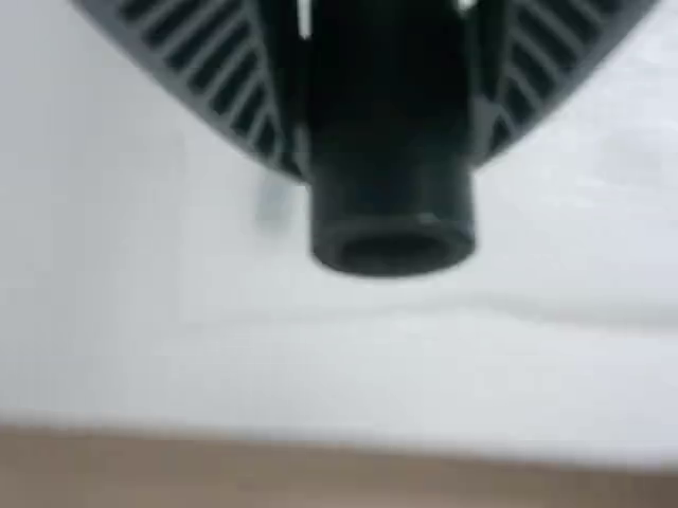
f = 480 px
The photo places the surface at x=435, y=284 at a depth of 20.1 cm.
The surface at x=475, y=466 is at a depth of 20.4 cm.
The distance from the camera to the surface at x=604, y=260 is 19.8 cm.
By my estimate, the surface at x=577, y=306 is 20.0 cm from the camera.
The surface at x=520, y=216 has a depth from the camera of 19.8 cm.
